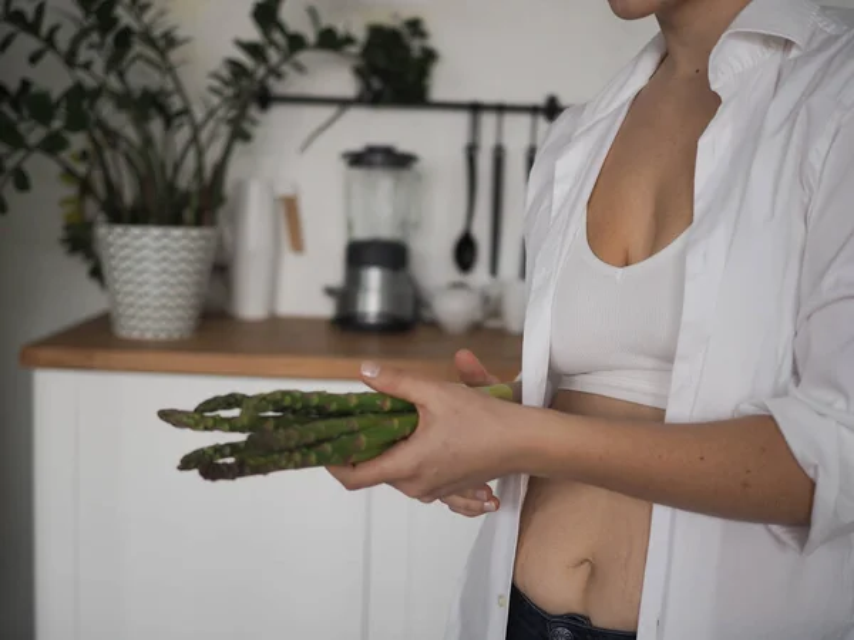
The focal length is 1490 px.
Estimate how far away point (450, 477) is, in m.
1.801
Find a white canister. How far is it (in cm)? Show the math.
Pixel: (254, 251)
Opposite edges: (251, 320), (255, 179)
Size in the image = √((255 - 251)² + (320 - 179)²) = 141 px
Actual size ≈ 28.3 cm
Distance = focal length · actual size / size in the image = 1490 · 28.3 / 141 = 299.1 cm
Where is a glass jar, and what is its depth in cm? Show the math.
Pixel: (380, 194)
Opposite edges: (380, 147), (382, 239)
Size in the image = √((382 - 380)² + (239 - 147)²) = 92 px
Actual size ≈ 19.3 cm
Distance = focal length · actual size / size in the image = 1490 · 19.3 / 92 = 312.6 cm
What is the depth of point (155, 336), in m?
2.746
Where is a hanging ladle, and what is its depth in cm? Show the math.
Pixel: (471, 168)
Opposite edges: (464, 272), (476, 104)
Size in the image = √((476 - 464)² + (272 - 104)²) = 168 px
Actual size ≈ 34.7 cm
Distance = focal length · actual size / size in the image = 1490 · 34.7 / 168 = 307.8 cm
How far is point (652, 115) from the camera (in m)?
2.024
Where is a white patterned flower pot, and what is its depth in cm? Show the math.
Pixel: (155, 278)
Opposite edges: (155, 226), (157, 339)
Size in the image = √((157 - 155)² + (339 - 226)²) = 113 px
Actual size ≈ 20.5 cm
Distance = focal length · actual size / size in the image = 1490 · 20.5 / 113 = 270.3 cm
